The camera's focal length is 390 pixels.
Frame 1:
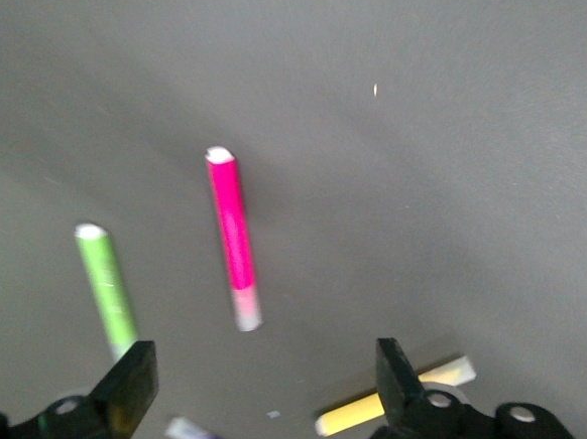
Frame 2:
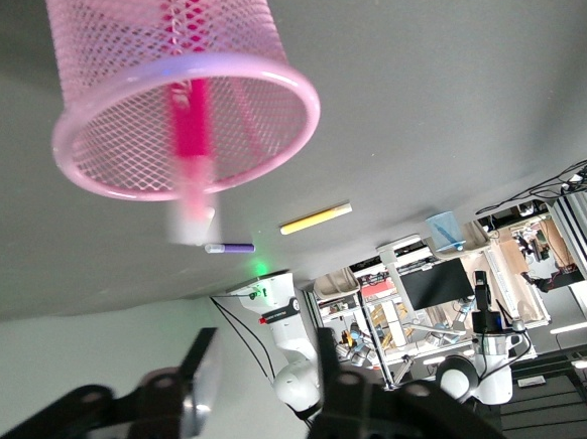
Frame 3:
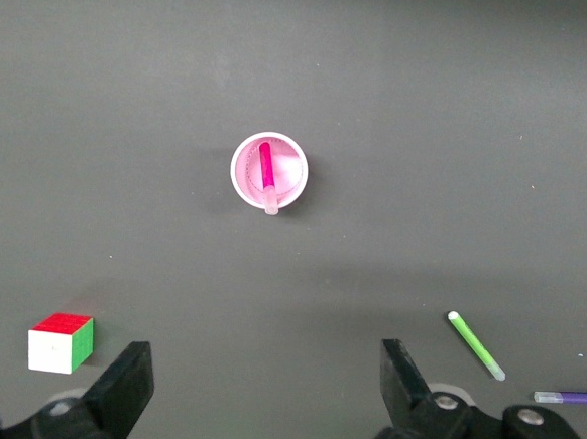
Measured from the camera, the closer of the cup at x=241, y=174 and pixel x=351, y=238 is the cup at x=241, y=174.
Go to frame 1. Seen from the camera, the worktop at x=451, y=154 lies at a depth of 23 cm.
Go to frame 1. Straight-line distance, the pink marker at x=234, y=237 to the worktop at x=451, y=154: 14 cm.
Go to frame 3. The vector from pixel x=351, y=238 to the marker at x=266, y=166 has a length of 18 cm.
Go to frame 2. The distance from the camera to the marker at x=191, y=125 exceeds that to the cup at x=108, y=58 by 3 cm.
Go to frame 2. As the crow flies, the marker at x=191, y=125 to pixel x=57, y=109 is 15 cm.
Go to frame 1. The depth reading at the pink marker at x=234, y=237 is 26 cm.
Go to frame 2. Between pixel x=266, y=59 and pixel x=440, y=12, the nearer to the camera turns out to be pixel x=266, y=59.
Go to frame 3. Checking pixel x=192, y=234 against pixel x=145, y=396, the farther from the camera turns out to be pixel x=192, y=234.
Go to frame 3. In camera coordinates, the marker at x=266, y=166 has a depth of 46 cm.
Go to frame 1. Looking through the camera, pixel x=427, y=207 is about 24 cm away.
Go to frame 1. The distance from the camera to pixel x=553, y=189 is 23 cm.
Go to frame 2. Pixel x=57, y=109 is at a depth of 23 cm.
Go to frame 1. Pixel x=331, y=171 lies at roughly 24 cm from the camera.
